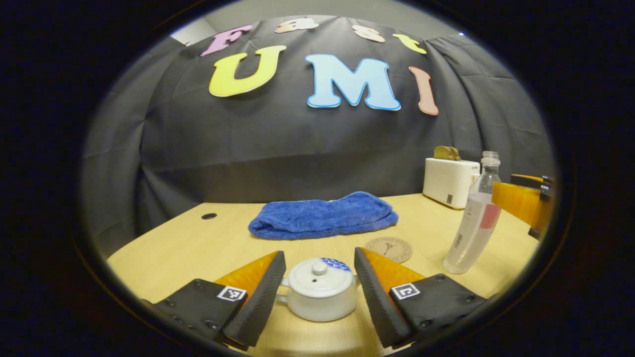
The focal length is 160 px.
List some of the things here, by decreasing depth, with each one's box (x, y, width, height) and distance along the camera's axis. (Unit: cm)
- colorful letter: [409, 66, 30, 50], 53.0 cm
- colorful letter: [305, 54, 96, 57], 50.5 cm
- blue towel: [248, 191, 150, 48], 40.1 cm
- round wooden coaster: [364, 237, 48, 26], 24.7 cm
- white ceramic pot: [276, 258, 81, 64], 10.4 cm

